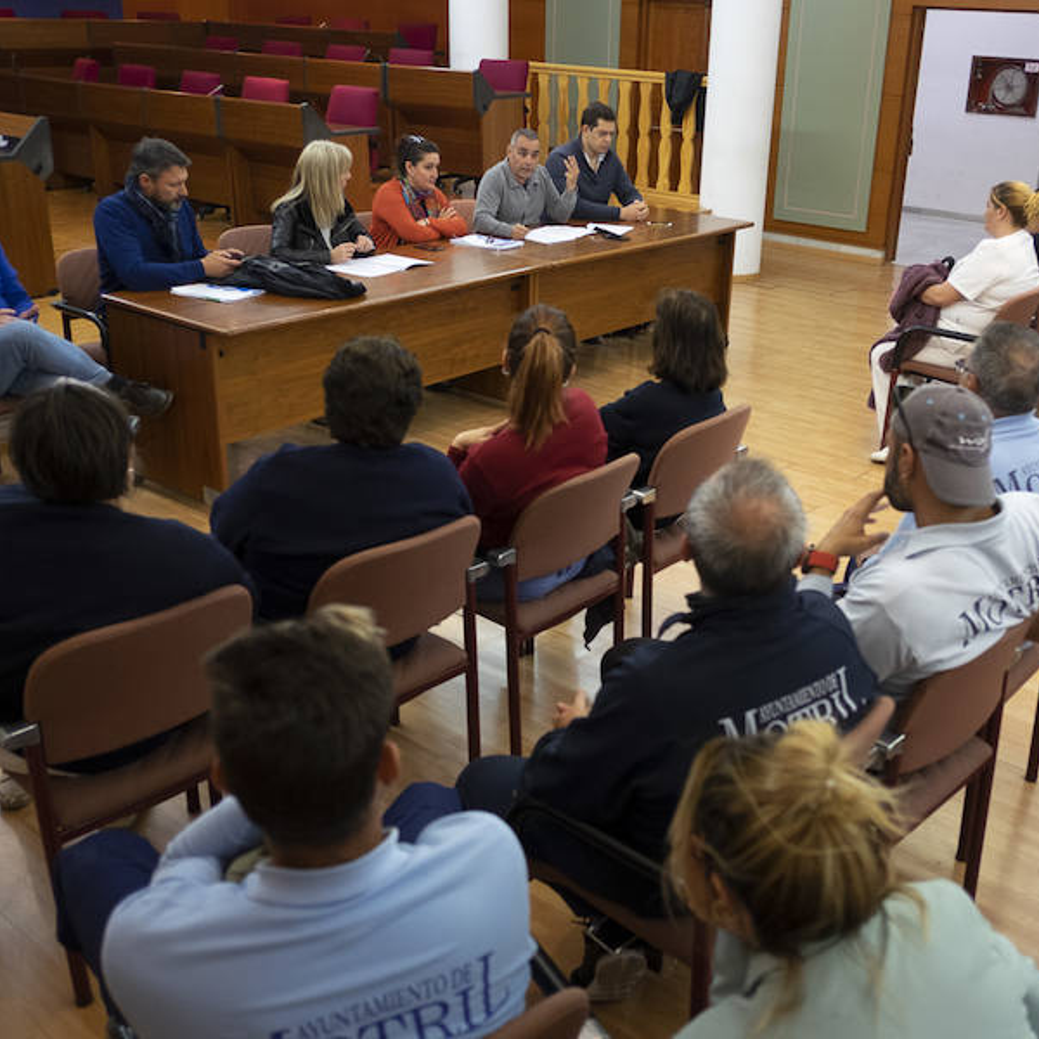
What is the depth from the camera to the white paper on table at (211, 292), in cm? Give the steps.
Edges: (171, 289), (257, 296)
Actual size across the view ≈ 34.2 cm
Apparent size = √((257 - 171)² + (296 - 289)²) = 86 px
Focal length ≈ 1140 px
Distance from the camera = focal length × actual size / apparent size = 1140 × 34.2 / 86 = 453.3 cm
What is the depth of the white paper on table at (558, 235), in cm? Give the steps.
Edges: (525, 234), (593, 233)
Actual size across the view ≈ 35.8 cm
Apparent size = √((593 - 525)² + (234 - 233)²) = 68 px
Distance from the camera = focal length × actual size / apparent size = 1140 × 35.8 / 68 = 600.2 cm
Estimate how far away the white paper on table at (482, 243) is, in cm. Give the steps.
Edges: (455, 238), (522, 247)
Actual size across the view ≈ 34.0 cm
Apparent size = √((522 - 455)² + (247 - 238)²) = 68 px
Distance from the camera = focal length × actual size / apparent size = 1140 × 34.0 / 68 = 570.0 cm
